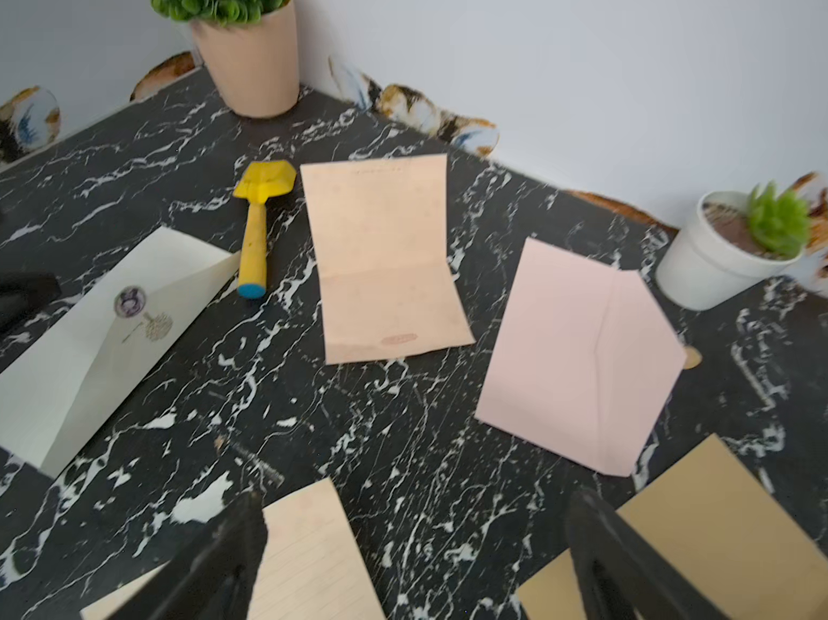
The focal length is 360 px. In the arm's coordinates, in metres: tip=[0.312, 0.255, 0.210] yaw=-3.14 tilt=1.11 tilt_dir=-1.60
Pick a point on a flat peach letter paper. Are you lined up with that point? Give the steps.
Flat peach letter paper: at (308, 556)
Going straight down, the gripper lands at: (401, 559)
Gap right in the image: about -0.056 m
Gap up in the image: about -0.001 m
Image right, in the arm's axes = (cos(yaw), sin(yaw)) = (cos(-3.14), sin(-3.14)) = (-1.000, -0.002)
Image up, in the arm's axes = (-sin(yaw), cos(yaw)) = (0.002, -1.000)
Move = gap right * image right + gap up * image up = -0.056 * (-1.000, -0.002) + (-0.001) * (0.002, -1.000) = (0.056, 0.001) m
Target = tip + move = (0.312, 0.255) + (0.056, 0.001) = (0.368, 0.256) m
Distance to move = sqrt(0.056^2 + 0.001^2) = 0.056 m
Lined up (within 0.02 m)? 0.056 >= 0.02, so no
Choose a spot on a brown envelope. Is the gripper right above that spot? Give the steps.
Brown envelope: at (699, 538)
Going straight down, the gripper lands at: (401, 559)
Gap right in the image: about 0.223 m
Gap up in the image: about 0.016 m
Image right, in the arm's axes = (cos(yaw), sin(yaw)) = (cos(-3.14), sin(-3.14)) = (-1.000, -0.002)
Image up, in the arm's axes = (-sin(yaw), cos(yaw)) = (0.002, -1.000)
Move = gap right * image right + gap up * image up = 0.223 * (-1.000, -0.002) + 0.016 * (0.002, -1.000) = (-0.223, -0.016) m
Target = tip + move = (0.312, 0.255) + (-0.223, -0.016) = (0.089, 0.239) m
Distance to move = sqrt((-0.223)^2 + (-0.016)^2) = 0.224 m
Lined up (within 0.02 m)? 0.224 >= 0.02, so no
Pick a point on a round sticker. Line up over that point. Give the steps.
Round sticker: at (132, 301)
Going straight down, the gripper lands at: (401, 559)
Gap right in the image: about -0.219 m
Gap up in the image: about 0.151 m
Image right, in the arm's axes = (cos(yaw), sin(yaw)) = (cos(-3.14), sin(-3.14)) = (-1.000, -0.002)
Image up, in the arm's axes = (-sin(yaw), cos(yaw)) = (0.002, -1.000)
Move = gap right * image right + gap up * image up = -0.219 * (-1.000, -0.002) + 0.151 * (0.002, -1.000) = (0.219, -0.151) m
Target = tip + move = (0.312, 0.255) + (0.219, -0.151) = (0.531, 0.104) m
Distance to move = sqrt(0.219^2 + (-0.151)^2) = 0.266 m
Lined up to begin with (within 0.02 m)? 0.266 >= 0.02, so no
